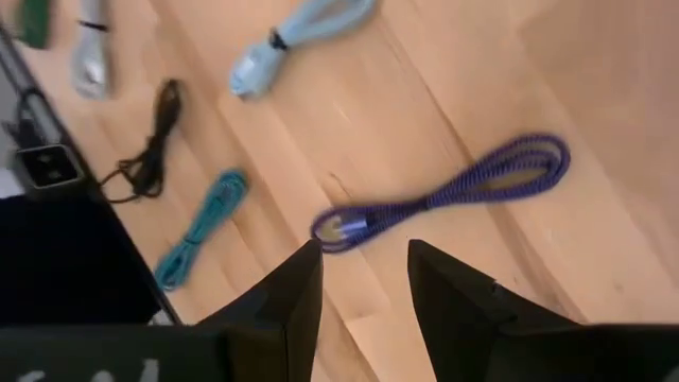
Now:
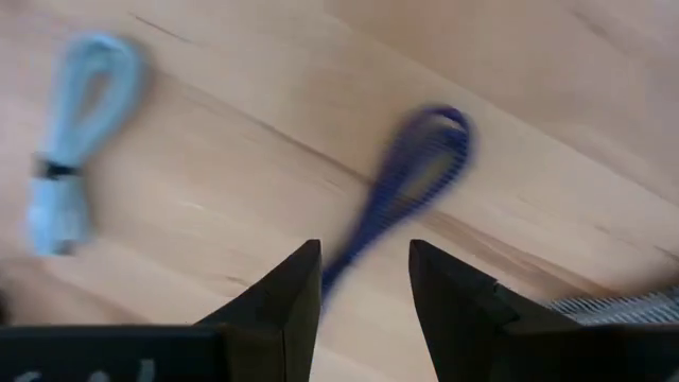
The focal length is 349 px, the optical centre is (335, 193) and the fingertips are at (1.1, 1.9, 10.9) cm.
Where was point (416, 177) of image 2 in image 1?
[505, 175]
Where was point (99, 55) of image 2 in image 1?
out of view
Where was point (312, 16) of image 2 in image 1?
[506, 29]
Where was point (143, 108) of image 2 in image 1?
[356, 32]
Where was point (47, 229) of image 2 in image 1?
[247, 77]
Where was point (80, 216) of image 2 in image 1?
[267, 80]
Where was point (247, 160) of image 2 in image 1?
[398, 102]
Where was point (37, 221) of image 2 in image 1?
[247, 69]
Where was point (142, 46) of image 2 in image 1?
out of view
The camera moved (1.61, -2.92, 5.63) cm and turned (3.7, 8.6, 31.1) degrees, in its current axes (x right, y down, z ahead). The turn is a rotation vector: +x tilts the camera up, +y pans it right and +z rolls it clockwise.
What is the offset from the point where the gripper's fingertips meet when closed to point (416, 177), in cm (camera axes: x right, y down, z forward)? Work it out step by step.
Same point in image 1: (505, 175)
Lens distortion: small
Without the rotation = (505, 175) rotated by (-3.7, -8.6, -31.1) degrees = (420, 130)
Disparity in y = 130 - 177 = -47 px
Pixels from centre = 130 - 193 = -63 px
Depth = (focal length * move down - pixels from centre * move ahead) / disparity = (349 * (-2.92) - (-63) * 5.63) / (-47) = (-1019.08 - (-354.69)) / (-47) = -664.39 / (-47) = 14.1 cm
Right of the camera = (x - centre x) * depth / focal length = (416 - 335) * 14.1 / 349 = 3.3 cm
Down from the camera = (y - centre y) * depth / focal length = (177 - 193) * 14.1 / 349 = -0.6 cm
Offset = (right, down, depth) - fingertips = (3.3, -0.6, 14.1) - (1.1, 1.9, 10.9) = (2.2, -2.5, 3.2) cm
Between the fingers? no
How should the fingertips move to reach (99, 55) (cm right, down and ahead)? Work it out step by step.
Same point in image 1: out of view, so can't triangulate
Depth by eye ~ 13.5 cm
Right of the camera = (x - centre x) * depth / focal length = (99 - 335) * 13.5 / 349 = -9.1 cm
Down from the camera = (y - centre y) * depth / focal length = (55 - 193) * 13.5 / 349 = -5.3 cm
Offset = (right, down, depth) - fingertips = (-9.1, -5.3, 13.5) - (1.1, 1.9, 10.9) = (-10.2, -7.2, 2.6) cm
Between the fingers? no
